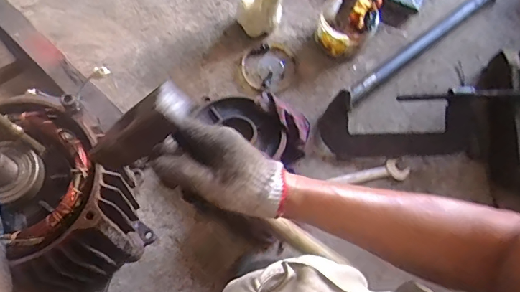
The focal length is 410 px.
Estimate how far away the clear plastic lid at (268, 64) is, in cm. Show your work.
Edge pixels: (240, 67), (295, 67)
Real size: about 11.5 cm
Size in the image = 295 - 240 = 55 px
Distance from the camera = focal length * real size / size in the image = 410 * 11.5 / 55 = 85.7 cm
